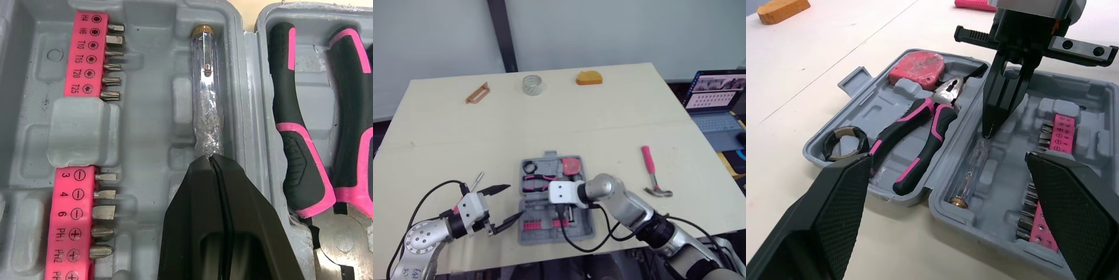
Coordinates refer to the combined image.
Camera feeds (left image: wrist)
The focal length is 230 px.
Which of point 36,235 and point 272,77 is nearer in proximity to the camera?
point 36,235

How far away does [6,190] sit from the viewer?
9.7 cm

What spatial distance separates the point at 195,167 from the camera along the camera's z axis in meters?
0.087

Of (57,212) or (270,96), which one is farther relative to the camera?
(270,96)

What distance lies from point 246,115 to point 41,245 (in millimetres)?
104

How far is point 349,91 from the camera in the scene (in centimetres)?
12.2

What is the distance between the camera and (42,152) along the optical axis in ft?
0.359

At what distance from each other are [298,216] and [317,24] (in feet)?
0.352

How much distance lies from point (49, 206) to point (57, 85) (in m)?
0.062

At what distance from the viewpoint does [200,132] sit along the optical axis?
107 mm

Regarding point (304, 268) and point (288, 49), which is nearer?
point (304, 268)

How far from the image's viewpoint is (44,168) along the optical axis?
10.8 centimetres

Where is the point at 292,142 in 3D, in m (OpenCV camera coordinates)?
(0.050, 0.001, 0.109)

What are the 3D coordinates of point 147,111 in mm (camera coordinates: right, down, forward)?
(-20, -15, 115)

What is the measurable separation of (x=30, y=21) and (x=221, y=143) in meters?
0.119

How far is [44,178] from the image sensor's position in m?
0.107

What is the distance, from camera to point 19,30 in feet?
0.369
